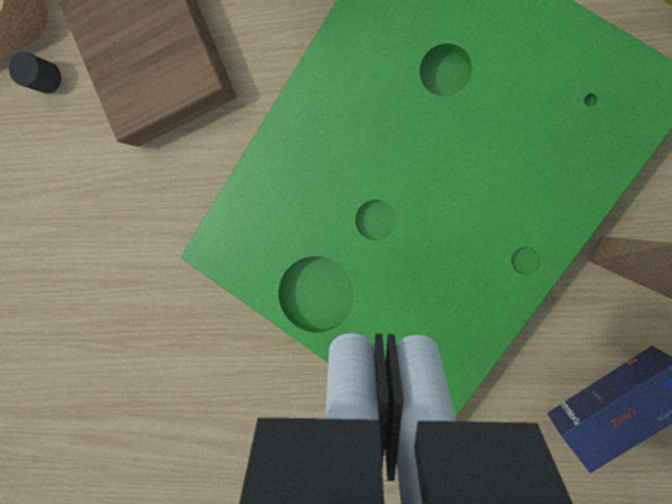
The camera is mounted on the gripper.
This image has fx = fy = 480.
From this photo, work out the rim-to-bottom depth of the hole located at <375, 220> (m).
0.005
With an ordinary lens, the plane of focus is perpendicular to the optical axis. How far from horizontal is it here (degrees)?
11
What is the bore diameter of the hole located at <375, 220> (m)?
0.020
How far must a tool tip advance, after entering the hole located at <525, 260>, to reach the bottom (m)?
0.003
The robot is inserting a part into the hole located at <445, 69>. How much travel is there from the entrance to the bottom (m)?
0.010
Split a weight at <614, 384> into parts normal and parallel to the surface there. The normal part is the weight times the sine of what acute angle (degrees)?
0
